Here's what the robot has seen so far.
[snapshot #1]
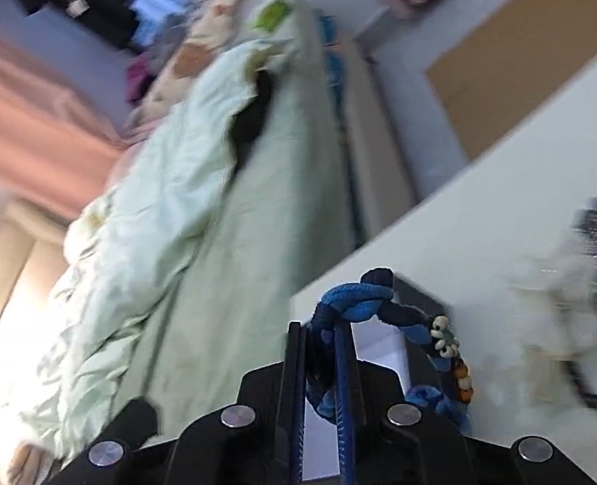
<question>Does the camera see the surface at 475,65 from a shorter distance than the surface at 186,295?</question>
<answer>no</answer>
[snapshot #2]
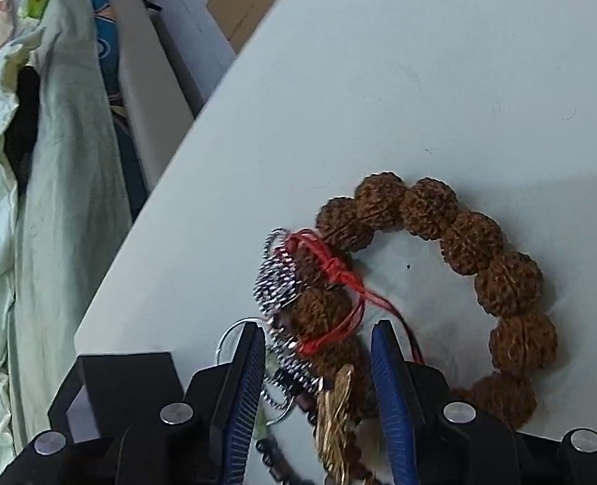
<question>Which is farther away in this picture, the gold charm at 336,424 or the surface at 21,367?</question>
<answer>surface at 21,367</answer>
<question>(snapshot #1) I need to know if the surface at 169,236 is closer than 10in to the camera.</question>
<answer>no</answer>
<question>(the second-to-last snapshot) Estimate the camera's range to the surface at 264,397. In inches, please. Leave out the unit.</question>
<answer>3.9</answer>
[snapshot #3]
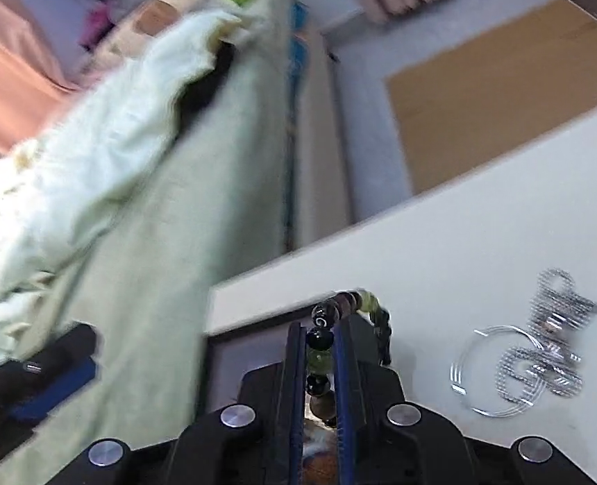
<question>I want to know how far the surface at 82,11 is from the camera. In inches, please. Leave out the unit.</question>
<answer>85.8</answer>
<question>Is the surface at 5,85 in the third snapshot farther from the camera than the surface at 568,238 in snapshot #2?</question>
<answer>yes</answer>
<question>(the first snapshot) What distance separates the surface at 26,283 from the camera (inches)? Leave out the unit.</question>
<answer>83.6</answer>
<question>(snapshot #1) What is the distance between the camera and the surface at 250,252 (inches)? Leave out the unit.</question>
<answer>23.8</answer>
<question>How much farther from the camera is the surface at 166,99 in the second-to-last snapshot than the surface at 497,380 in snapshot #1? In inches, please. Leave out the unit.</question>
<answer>26.1</answer>
